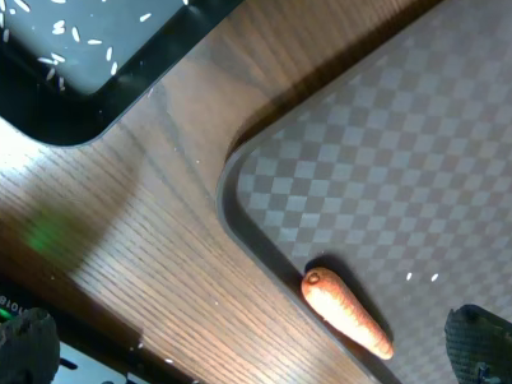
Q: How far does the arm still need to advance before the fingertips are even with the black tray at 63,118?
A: 12.0 centimeters
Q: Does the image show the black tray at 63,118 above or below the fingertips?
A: above
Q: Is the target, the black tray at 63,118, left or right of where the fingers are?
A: left
